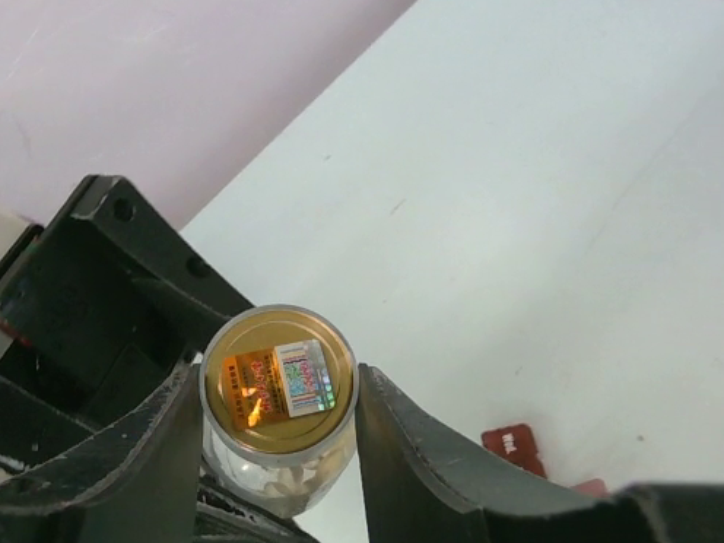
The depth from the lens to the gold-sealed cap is 14.7 cm.
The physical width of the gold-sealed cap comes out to 3.8 cm.
